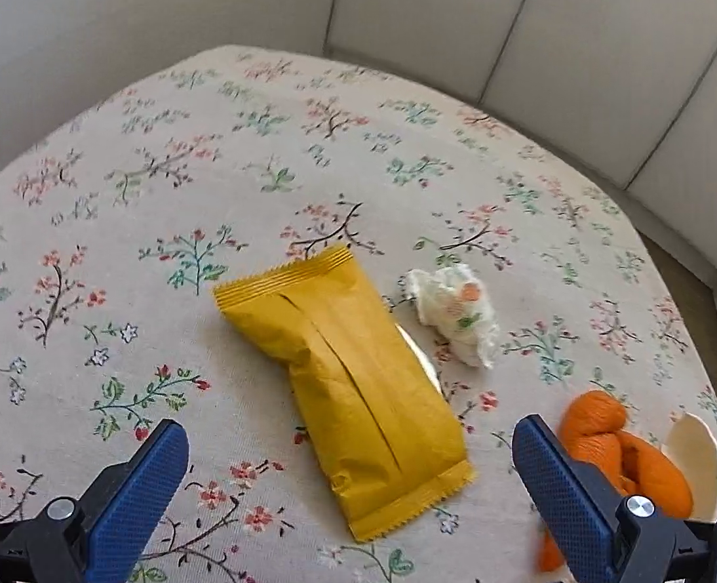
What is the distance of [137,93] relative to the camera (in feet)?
0.922

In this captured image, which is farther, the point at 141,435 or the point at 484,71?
the point at 484,71

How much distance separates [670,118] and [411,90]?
27.44 inches

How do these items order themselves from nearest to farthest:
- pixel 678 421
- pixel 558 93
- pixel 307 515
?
pixel 307 515 < pixel 678 421 < pixel 558 93

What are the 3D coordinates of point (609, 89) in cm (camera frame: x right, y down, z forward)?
(52.4, -42.9, 65.0)

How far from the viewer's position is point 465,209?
0.259 metres

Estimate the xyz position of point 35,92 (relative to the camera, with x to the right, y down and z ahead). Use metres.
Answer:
(-0.350, -0.224, 0.295)

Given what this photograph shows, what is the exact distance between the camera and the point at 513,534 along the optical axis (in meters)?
0.147

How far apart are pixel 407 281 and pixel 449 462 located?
0.302ft

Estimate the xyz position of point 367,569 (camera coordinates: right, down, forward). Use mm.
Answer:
(4, 107, 130)

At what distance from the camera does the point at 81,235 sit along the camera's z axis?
0.189m

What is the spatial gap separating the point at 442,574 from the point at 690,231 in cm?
103.8

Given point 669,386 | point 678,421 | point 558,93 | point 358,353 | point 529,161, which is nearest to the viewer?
point 358,353

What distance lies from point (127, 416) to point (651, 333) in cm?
33.9

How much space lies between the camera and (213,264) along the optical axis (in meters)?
0.197

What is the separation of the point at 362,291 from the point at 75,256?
15.7cm

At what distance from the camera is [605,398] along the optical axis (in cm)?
17.5

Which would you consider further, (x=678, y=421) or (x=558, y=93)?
(x=558, y=93)

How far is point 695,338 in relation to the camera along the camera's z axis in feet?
2.222

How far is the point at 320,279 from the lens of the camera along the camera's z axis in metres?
0.191

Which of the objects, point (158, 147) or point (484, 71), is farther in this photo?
point (484, 71)

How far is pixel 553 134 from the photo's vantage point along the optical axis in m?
0.792

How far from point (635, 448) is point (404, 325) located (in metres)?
0.147
